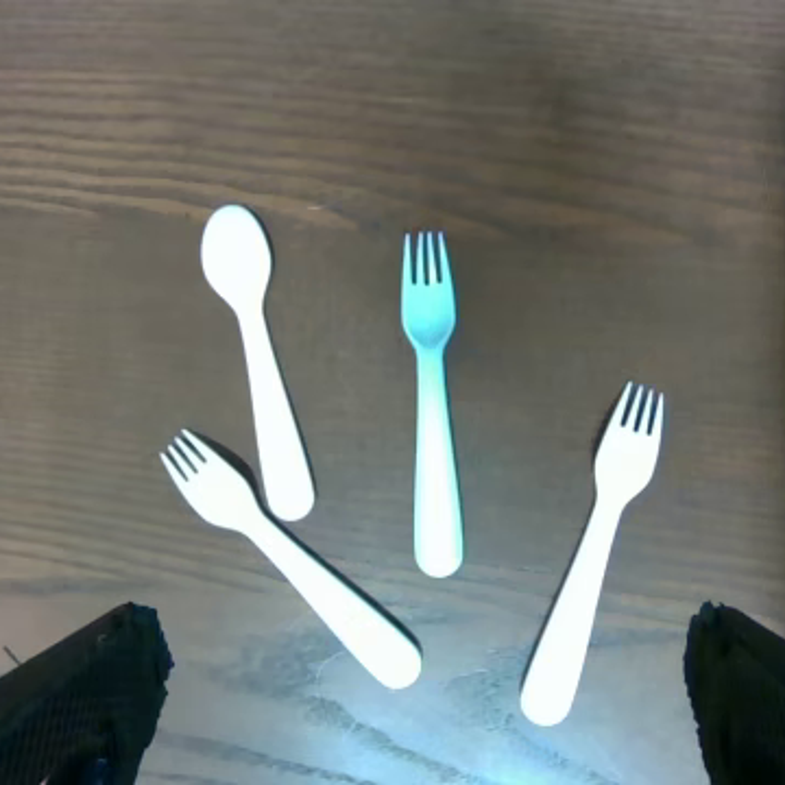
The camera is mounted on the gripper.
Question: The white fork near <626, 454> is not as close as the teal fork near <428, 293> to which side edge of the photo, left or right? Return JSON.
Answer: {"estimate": "left"}

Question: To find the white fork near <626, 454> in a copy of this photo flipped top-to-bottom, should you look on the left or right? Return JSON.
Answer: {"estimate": "right"}

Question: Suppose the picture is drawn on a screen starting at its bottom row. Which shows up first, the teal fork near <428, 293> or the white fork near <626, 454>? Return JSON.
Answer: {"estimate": "the white fork"}

